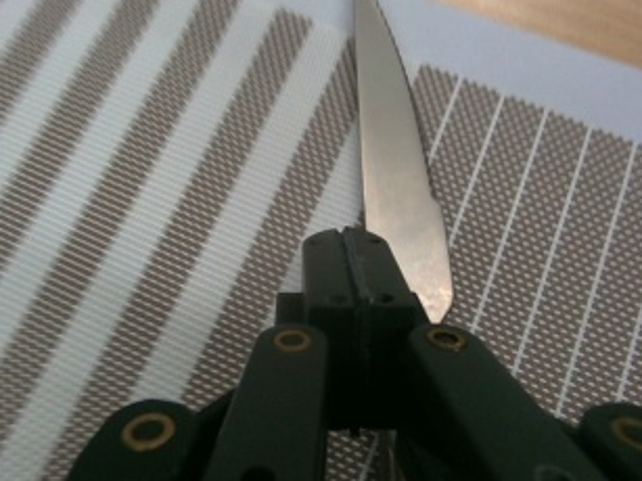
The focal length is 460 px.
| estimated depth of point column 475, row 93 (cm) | 13.3 |
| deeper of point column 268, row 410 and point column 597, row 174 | point column 597, row 174 |
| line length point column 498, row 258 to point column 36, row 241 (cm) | 12.1 |
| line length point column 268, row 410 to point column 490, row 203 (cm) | 9.1 |
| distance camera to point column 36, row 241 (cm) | 11.5 |
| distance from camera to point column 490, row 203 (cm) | 12.5 |
